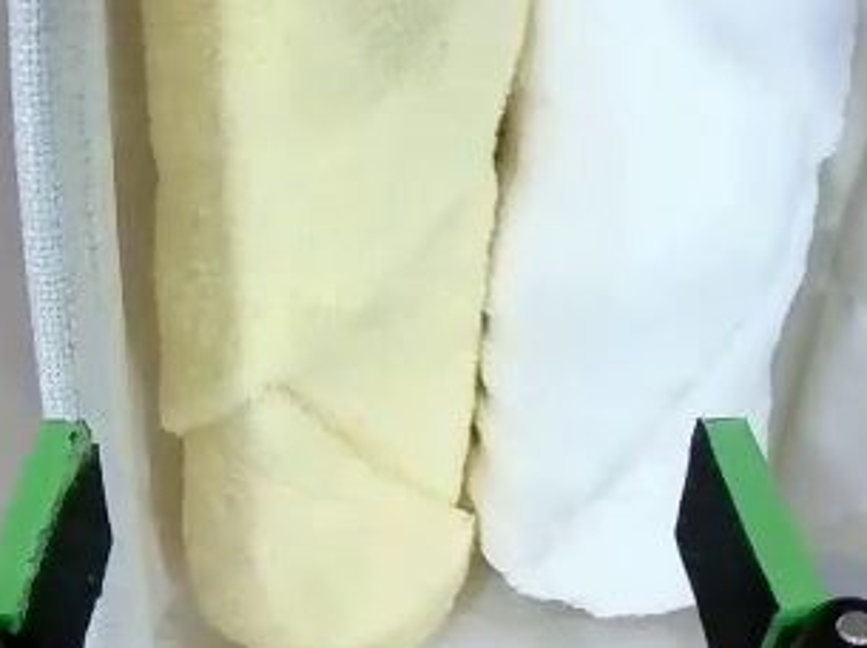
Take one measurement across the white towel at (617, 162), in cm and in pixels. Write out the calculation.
Real span ≈ 6.5 cm
Edges: (507, 158), (819, 172)
Span in the image = sqrt((819 - 507)^2 + (172 - 158)^2) = 312 px
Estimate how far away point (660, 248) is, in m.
0.200
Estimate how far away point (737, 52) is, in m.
0.179
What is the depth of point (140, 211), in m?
0.183
